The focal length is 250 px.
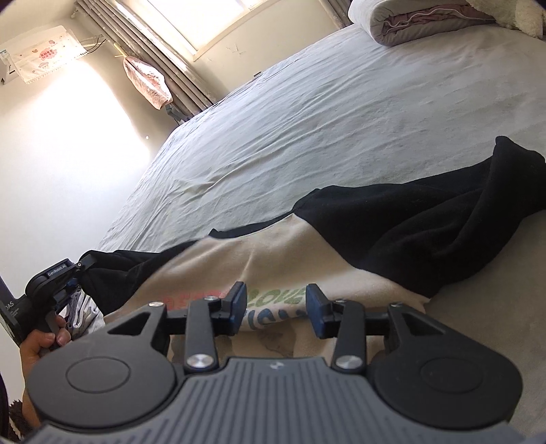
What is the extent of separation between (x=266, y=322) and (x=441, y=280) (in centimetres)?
12.5

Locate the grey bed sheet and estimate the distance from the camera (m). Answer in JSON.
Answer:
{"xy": [341, 120], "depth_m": 0.382}

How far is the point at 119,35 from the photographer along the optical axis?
1.66 m

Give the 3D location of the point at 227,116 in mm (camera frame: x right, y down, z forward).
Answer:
(-194, -451, 956)

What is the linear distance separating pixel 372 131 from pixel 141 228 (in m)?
0.68

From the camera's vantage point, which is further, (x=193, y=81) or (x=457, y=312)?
(x=193, y=81)

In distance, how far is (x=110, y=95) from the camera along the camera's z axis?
187.0 cm

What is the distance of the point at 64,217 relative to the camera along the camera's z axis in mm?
1336

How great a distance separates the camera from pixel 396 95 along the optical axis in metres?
0.33

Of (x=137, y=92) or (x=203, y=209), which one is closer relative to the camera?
(x=203, y=209)

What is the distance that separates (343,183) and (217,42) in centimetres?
252.0

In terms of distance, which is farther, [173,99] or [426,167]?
[173,99]

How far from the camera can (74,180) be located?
146.6 cm

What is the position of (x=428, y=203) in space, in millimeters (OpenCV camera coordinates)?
(123, -19, 176)

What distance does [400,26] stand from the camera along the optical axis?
433 millimetres

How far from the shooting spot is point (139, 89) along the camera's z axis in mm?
1982

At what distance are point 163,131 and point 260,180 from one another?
243.9 centimetres

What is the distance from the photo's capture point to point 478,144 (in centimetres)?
19.1
